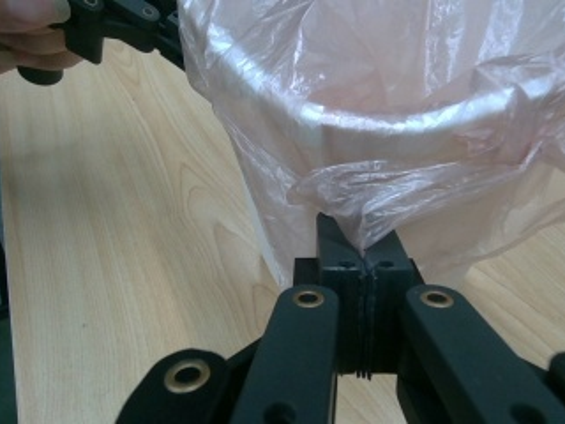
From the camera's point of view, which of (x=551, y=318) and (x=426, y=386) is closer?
(x=426, y=386)

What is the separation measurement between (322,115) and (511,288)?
19.9 cm

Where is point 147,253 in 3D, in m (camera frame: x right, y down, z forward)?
(-0.088, 0.027, 0.258)

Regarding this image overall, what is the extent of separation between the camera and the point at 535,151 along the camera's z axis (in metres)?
0.089

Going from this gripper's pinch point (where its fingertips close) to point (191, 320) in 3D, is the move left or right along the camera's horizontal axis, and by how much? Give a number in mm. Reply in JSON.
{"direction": "left", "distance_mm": 70}

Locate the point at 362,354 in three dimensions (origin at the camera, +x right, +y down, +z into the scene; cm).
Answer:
(1.8, 3.1, 8.2)

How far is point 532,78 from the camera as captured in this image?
0.080 meters

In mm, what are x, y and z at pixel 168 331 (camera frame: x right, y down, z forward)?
(-64, 67, 221)

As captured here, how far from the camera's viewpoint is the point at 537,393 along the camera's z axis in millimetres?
46

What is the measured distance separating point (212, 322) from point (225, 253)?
48 millimetres

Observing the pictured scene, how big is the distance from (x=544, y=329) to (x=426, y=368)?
19.4cm

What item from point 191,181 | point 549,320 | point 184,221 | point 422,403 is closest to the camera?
point 422,403

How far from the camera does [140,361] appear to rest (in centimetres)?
21.2

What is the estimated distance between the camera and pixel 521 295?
218mm

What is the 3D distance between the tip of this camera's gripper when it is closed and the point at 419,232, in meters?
0.023

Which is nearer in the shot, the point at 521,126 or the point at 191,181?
the point at 521,126

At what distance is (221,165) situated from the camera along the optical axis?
311 mm

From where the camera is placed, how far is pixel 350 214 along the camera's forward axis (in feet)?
0.303

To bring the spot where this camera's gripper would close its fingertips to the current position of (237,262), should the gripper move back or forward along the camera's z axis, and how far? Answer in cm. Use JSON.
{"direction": "forward", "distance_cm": 13.7}

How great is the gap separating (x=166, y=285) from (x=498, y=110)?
0.211 metres

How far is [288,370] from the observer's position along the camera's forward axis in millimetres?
54

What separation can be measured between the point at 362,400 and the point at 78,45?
8.29 inches

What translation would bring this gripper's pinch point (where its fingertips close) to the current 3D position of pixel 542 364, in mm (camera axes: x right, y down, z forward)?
(120, 73, 80)

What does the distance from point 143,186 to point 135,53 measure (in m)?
0.220

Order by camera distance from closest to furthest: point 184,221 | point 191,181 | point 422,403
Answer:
point 422,403 → point 184,221 → point 191,181

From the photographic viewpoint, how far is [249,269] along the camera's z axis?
0.802 ft
